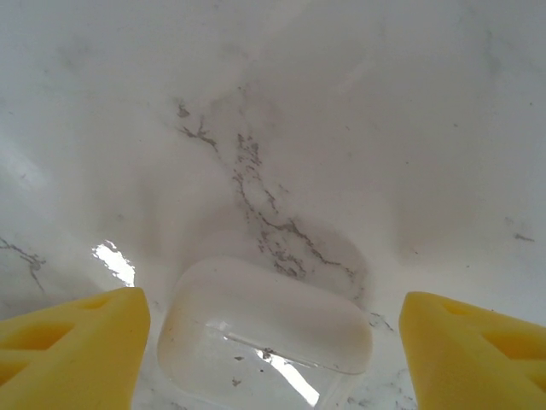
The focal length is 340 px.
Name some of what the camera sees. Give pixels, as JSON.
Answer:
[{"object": "white pebble-shaped charging case", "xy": [264, 325]}]

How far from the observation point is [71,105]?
0.306 feet

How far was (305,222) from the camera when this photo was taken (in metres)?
0.101

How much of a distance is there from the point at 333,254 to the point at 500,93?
0.065 meters

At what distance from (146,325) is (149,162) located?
4.6cm

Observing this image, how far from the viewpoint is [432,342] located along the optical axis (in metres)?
0.072

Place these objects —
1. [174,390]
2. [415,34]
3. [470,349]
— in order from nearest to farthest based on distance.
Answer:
[470,349] → [415,34] → [174,390]

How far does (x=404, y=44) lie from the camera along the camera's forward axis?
8.9 centimetres

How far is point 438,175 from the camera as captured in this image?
9.7 centimetres

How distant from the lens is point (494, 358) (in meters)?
0.057

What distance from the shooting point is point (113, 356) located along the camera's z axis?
0.074m

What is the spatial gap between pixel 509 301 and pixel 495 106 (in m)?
0.062

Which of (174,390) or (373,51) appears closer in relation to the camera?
(373,51)

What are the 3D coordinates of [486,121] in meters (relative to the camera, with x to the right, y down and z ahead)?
(0.061, -0.023, 0.094)

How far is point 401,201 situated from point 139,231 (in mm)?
80

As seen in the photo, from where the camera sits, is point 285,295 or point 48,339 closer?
point 48,339

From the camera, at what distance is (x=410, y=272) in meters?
0.105

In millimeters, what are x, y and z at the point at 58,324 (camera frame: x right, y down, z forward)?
(-44, 25, 69)
